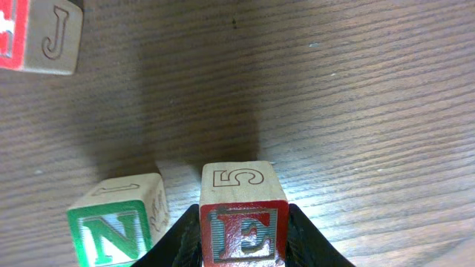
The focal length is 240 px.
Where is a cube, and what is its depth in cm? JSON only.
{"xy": [243, 199], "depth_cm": 8.0}
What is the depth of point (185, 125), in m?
0.117
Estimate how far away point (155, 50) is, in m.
0.110
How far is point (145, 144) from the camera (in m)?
0.117
